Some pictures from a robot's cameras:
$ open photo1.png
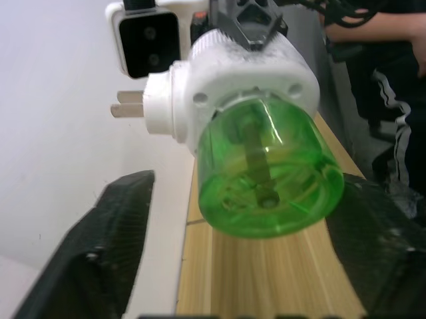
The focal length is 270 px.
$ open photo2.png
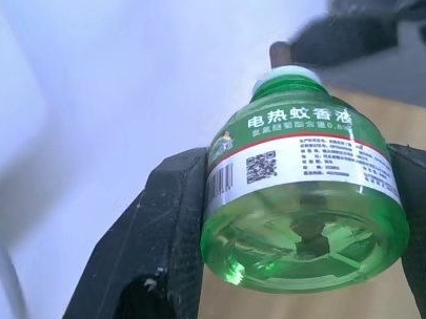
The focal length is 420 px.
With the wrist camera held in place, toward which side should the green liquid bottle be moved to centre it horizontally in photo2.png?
left
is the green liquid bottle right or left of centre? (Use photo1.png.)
right
